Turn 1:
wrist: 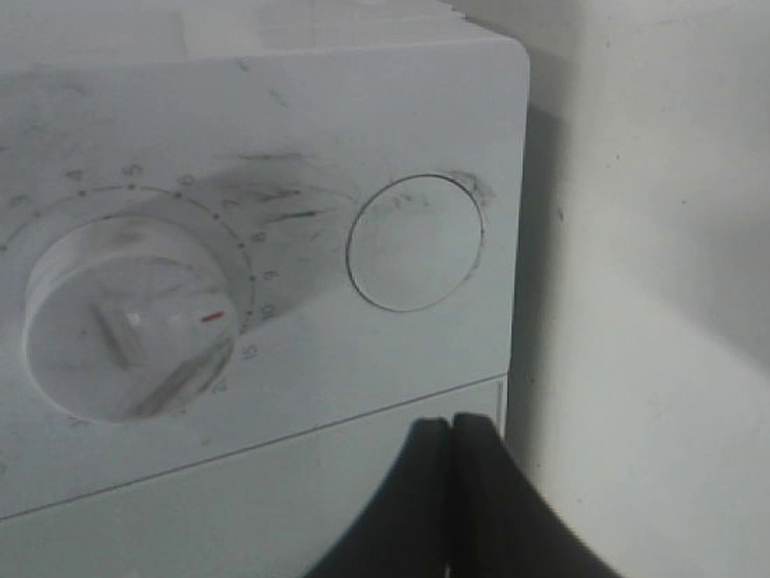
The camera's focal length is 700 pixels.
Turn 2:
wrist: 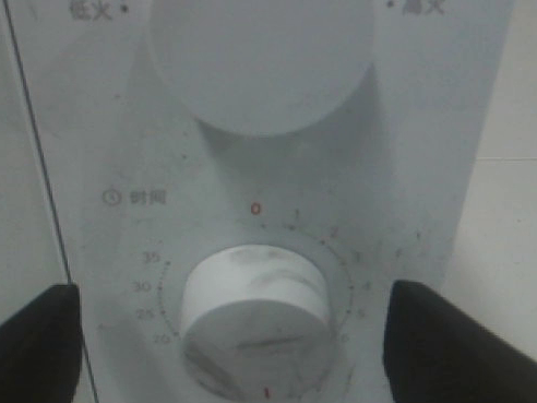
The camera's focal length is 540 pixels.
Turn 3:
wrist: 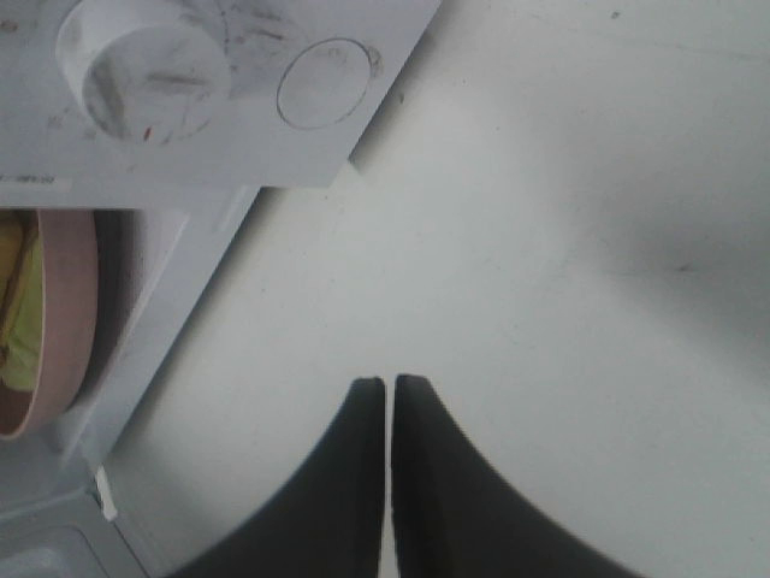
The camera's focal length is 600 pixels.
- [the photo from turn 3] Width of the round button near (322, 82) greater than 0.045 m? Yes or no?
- no
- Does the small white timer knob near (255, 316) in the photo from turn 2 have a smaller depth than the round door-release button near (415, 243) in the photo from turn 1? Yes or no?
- yes
